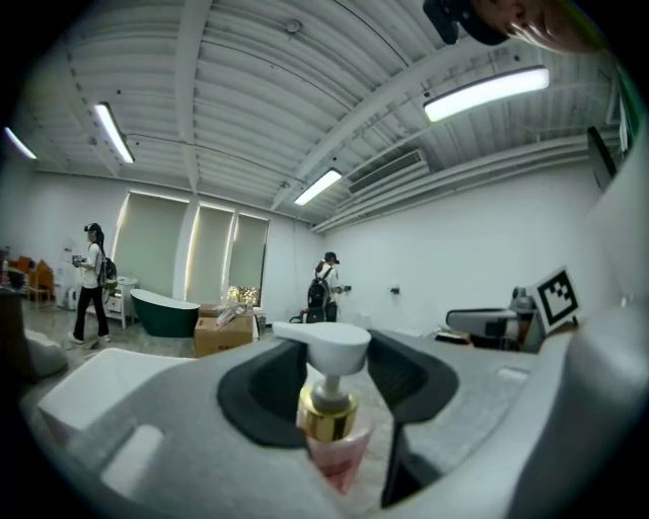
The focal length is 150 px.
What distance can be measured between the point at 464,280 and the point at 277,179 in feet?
10.871

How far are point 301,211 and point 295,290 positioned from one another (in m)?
1.951

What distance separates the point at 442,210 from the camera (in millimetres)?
1957

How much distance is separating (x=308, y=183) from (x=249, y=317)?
221.1cm

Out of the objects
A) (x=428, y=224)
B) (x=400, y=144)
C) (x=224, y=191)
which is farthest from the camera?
(x=224, y=191)

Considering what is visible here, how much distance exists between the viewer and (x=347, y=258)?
134.38 inches

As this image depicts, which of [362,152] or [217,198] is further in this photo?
[217,198]

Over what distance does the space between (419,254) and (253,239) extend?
3314mm

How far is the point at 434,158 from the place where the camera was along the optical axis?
170.1 cm

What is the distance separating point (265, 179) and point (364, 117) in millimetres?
2019

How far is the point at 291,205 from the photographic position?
11.116 ft

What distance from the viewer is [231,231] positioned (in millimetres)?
2903

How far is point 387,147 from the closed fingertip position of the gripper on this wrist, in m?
2.033

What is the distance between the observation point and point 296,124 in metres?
1.409

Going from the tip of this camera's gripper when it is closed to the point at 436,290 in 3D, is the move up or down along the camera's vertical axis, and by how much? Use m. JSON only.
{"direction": "down", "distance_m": 0.448}

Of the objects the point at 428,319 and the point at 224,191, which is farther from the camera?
the point at 224,191

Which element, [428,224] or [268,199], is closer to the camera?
[428,224]

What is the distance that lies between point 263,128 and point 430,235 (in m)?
2.694

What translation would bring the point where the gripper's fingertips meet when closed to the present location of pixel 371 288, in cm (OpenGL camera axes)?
(73.2, -57.1, -268.3)

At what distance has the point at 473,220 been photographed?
5.264ft

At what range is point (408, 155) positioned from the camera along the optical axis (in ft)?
5.189

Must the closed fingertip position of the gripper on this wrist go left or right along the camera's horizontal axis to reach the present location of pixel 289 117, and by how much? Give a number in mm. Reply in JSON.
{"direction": "left", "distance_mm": 478}

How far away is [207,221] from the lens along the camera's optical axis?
8.625 feet

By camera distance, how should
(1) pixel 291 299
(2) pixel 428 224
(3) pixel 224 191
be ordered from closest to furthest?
1. (2) pixel 428 224
2. (3) pixel 224 191
3. (1) pixel 291 299

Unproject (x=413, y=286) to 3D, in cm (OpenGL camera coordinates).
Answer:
(125.3, -48.4, -219.0)

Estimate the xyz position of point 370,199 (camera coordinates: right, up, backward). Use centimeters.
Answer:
(65.2, 95.6, -247.9)

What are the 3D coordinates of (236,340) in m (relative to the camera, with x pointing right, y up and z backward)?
(-1.200, -1.070, -1.598)
